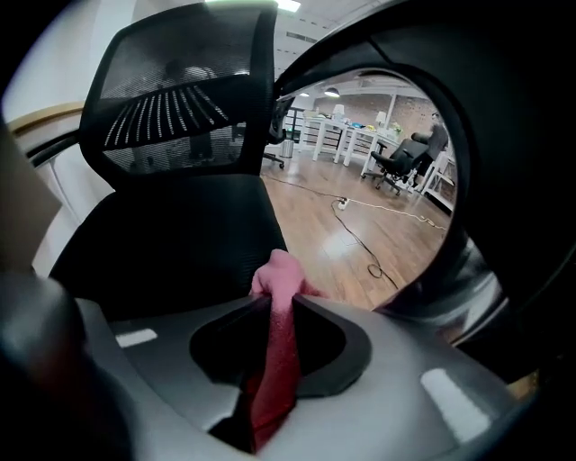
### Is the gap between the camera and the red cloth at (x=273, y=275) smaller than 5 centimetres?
No.

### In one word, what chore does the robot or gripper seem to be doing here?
Wiping

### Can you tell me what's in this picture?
A gripper's-eye view of an office shows a reddish-pink cloth in front of a black mesh-backed chair, with white desks, another chair and cables on a wooden floor beyond.

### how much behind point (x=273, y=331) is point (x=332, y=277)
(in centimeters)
55.3 centimetres.

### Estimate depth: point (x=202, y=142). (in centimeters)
24.2 centimetres.

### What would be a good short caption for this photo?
Reddish cloth by a black office chair

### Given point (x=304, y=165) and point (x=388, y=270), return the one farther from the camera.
Point (x=304, y=165).

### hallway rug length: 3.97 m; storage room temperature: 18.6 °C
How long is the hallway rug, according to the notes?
3.97 m

